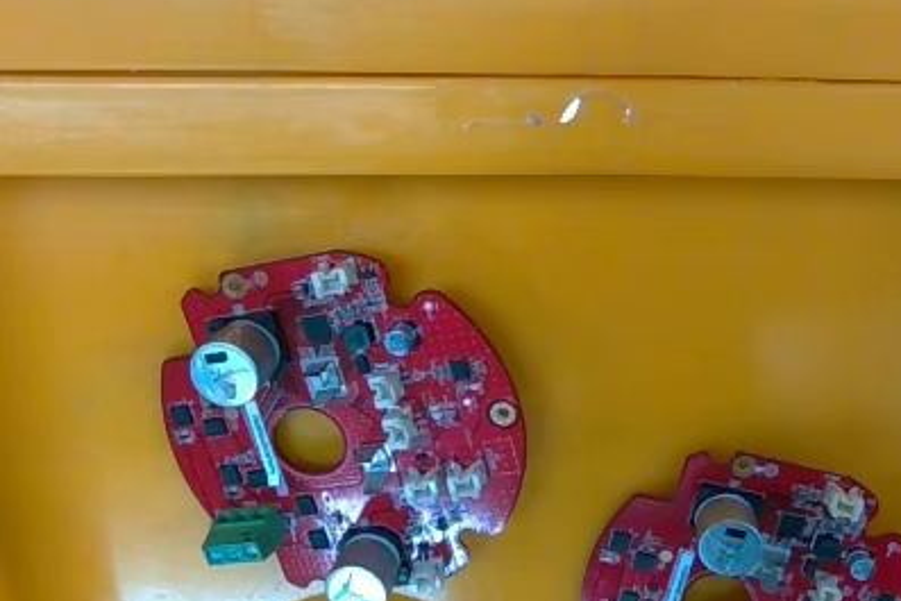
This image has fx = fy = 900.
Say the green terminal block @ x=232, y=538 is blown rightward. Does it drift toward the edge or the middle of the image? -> The middle.
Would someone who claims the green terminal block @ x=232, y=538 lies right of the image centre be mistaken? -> Yes.
